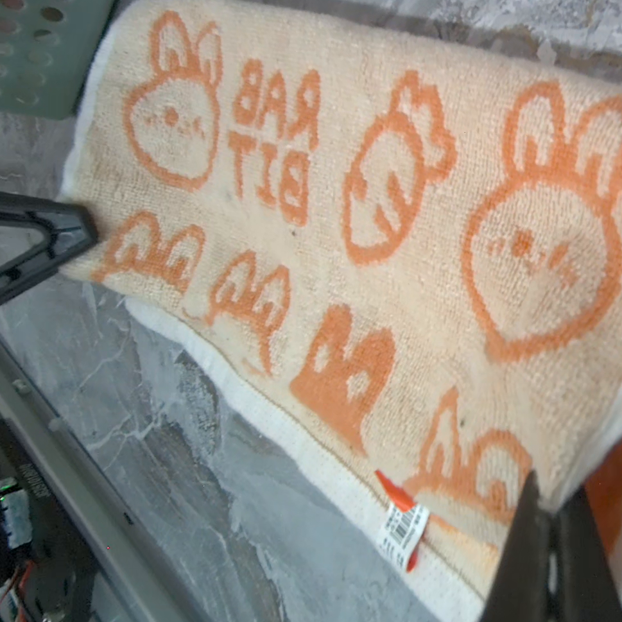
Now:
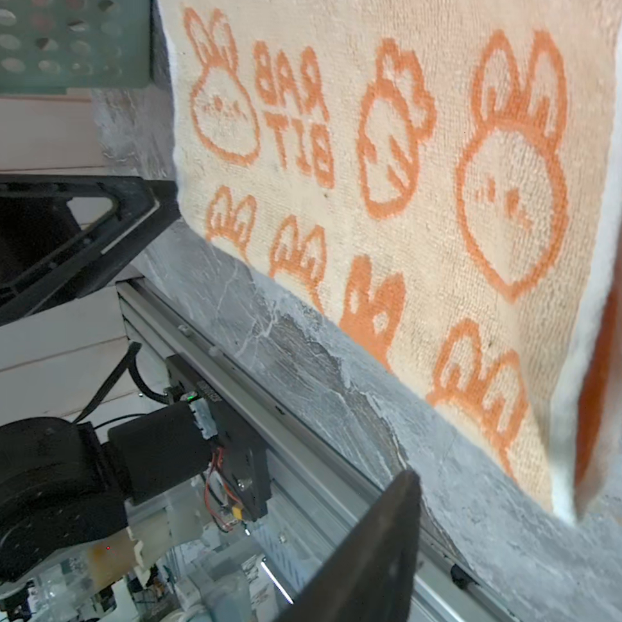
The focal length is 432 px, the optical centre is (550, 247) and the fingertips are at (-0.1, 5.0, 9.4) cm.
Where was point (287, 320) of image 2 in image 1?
[173, 429]
